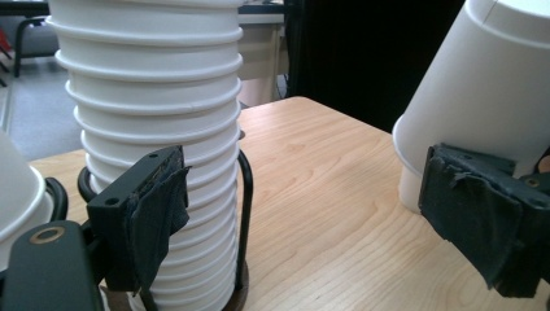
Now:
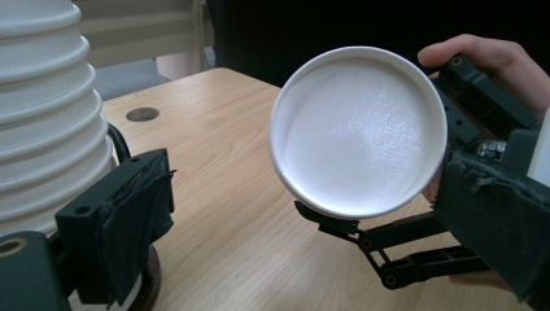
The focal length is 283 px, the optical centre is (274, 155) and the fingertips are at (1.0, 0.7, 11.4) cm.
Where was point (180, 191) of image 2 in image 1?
[264, 208]
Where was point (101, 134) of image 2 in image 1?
[233, 158]
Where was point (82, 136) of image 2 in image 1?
[219, 159]
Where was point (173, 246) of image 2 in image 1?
[259, 259]
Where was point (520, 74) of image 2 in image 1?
out of view
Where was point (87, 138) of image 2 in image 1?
[222, 161]
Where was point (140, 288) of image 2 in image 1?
[233, 292]
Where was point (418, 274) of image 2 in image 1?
out of view
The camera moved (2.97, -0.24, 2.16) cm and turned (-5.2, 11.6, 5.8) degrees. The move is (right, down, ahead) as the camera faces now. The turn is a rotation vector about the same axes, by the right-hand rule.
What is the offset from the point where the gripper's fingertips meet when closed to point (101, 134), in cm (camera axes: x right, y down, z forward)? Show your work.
Same point in image 1: (233, 158)
Lens distortion: small
Without the rotation = (233, 158) rotated by (5.2, -11.6, -5.8) degrees = (171, 139)
Disparity in x = 171 - 101 = 70 px
Pixels from centre = 171 - 274 = -103 px
Depth = (focal length * move right - pixels from centre * move ahead) / disparity = (283 * 2.97 - (-103) * 2.16) / 70 = (840.51 - (-222.48)) / 70 = 1062.99 / 70 = 15.2 cm
Right of the camera = (x - centre x) * depth / focal length = (101 - 274) * 15.2 / 283 = -9.3 cm
Down from the camera = (y - centre y) * depth / focal length = (134 - 155) * 15.2 / 283 = -1.1 cm
Offset = (right, down, depth) - fingertips = (-9.3, -1.1, 15.2) - (1.0, 0.7, 11.4) = (-10.3, -1.8, 3.8) cm
Between the fingers? no
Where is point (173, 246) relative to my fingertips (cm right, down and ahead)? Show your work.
Same point in image 1: (259, 259)
Lens distortion: small
Without the rotation = (259, 259) rotated by (5.2, -11.6, -5.8) degrees = (211, 237)
Disparity in x = 211 - 173 = 38 px
Pixels from centre = 211 - 274 = -63 px
Depth = (focal length * move right - pixels from centre * move ahead) / disparity = (283 * 2.97 - (-63) * 2.16) / 38 = (840.51 - (-136.08)) / 38 = 976.59 / 38 = 25.7 cm
Right of the camera ~ -9.3 cm
Down from the camera ~ 8.4 cm
Offset = (right, down, depth) - fingertips = (-9.3, 8.4, 25.7) - (1.0, 0.7, 11.4) = (-10.3, 7.7, 14.3) cm
Between the fingers? no
